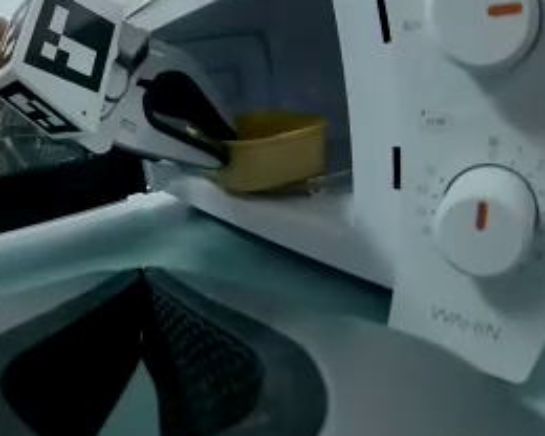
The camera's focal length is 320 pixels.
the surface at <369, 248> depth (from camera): 21.5cm.
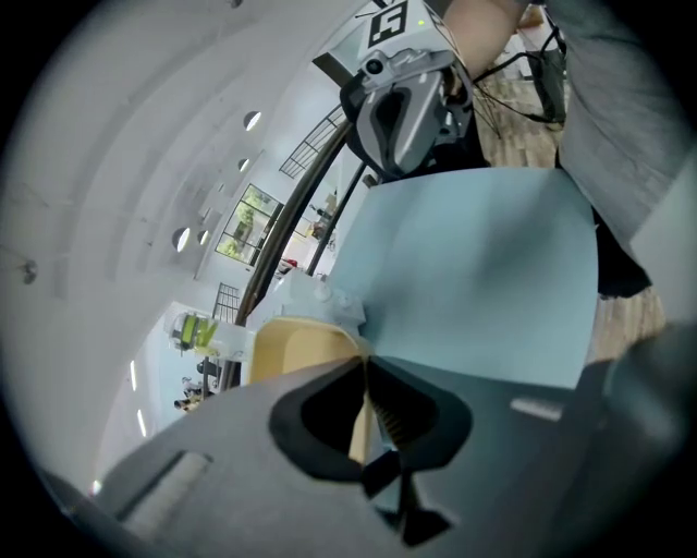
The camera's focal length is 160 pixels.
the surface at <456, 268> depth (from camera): 36.7cm.
